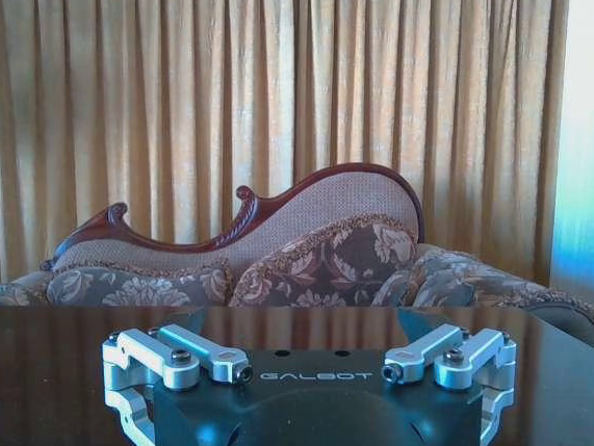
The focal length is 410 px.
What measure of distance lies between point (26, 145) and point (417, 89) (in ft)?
7.330

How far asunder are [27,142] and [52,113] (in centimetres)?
21.9

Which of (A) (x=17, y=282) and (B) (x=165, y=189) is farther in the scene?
(B) (x=165, y=189)

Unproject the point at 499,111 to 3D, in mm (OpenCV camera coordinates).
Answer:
(1183, -651, 2399)

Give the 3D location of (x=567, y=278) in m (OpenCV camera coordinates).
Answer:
(1.275, 0.260, 1.950)

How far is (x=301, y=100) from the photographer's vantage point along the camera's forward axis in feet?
7.509

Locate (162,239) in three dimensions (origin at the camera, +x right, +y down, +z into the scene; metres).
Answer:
(-0.772, 0.096, 2.317)

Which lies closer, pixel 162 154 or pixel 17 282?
pixel 17 282

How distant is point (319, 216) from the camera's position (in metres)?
1.750

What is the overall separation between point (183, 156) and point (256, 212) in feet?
2.326

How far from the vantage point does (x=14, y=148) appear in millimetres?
2209

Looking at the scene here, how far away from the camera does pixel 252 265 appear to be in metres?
1.614

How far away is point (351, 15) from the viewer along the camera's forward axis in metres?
2.288

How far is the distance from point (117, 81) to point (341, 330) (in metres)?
2.176

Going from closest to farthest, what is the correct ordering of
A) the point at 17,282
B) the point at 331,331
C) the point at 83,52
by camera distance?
the point at 331,331
the point at 17,282
the point at 83,52

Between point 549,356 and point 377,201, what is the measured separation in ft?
4.258

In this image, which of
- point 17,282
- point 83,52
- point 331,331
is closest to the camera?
point 331,331

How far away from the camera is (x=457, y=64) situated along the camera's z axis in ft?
7.689

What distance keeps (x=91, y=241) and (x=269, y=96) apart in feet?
3.981

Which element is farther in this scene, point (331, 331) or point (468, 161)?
point (468, 161)

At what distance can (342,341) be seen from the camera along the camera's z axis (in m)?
0.518

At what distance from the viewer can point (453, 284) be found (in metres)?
1.078

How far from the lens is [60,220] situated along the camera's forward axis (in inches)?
90.16
